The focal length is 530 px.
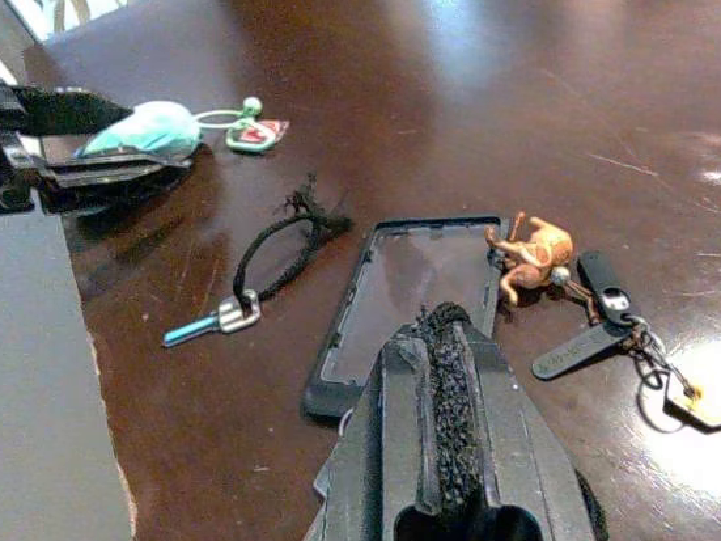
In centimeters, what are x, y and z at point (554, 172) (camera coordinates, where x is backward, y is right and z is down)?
(-24.7, 9.1, -4.6)

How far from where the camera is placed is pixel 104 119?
1.166 feet

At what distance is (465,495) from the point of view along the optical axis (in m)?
0.069

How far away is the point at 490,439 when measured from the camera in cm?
7.5

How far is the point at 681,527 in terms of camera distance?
133mm

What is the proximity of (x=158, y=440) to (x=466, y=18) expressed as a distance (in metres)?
0.353

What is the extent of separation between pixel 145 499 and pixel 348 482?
14.9 cm

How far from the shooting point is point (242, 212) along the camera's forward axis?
299 millimetres

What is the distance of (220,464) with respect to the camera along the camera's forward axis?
0.191 m

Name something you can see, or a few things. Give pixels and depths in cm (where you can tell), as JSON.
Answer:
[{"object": "black cord", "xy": [268, 261]}, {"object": "black phone case", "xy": [394, 294], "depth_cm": 22.2}]

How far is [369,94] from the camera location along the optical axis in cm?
35.3

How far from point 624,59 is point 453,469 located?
0.302m

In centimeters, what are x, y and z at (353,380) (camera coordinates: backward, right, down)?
(-19.6, -0.2, 4.0)

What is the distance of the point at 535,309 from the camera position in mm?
198

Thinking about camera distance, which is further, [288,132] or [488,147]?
[288,132]

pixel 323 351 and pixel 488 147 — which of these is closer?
pixel 323 351

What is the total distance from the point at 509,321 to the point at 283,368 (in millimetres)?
91

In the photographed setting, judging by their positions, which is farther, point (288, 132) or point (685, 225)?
point (288, 132)
